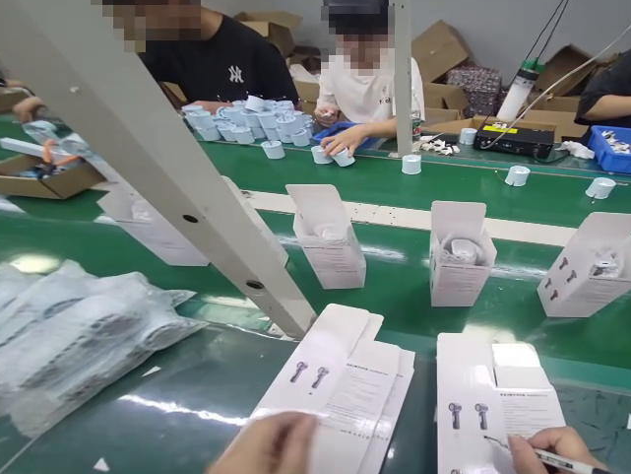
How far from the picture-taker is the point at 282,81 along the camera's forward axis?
1.372 metres

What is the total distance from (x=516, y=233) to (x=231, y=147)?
1.211 metres

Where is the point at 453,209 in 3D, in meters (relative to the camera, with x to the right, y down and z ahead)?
(0.167, -0.047, 0.361)

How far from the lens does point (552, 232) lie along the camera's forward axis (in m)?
0.559

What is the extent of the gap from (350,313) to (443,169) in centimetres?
63.2

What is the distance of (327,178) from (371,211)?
34.2cm

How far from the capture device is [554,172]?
0.723m

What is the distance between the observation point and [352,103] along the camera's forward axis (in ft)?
3.951

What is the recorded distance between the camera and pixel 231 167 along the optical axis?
1480 millimetres

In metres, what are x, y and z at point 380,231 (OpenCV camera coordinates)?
(0.139, -0.015, 0.684)

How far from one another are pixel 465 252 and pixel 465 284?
0.232 feet

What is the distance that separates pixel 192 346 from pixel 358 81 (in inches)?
45.65

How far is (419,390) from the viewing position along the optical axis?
15.83 inches

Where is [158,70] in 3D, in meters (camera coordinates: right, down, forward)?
(-0.588, -0.884, 1.536)

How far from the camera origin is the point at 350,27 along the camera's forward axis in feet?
2.876

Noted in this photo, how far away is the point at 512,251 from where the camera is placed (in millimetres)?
1550

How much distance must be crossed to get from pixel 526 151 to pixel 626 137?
0.402m

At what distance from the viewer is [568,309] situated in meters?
0.391
